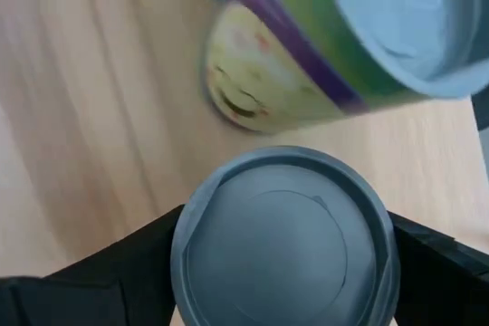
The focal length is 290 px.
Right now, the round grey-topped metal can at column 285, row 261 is 30 mm from the gripper tips.
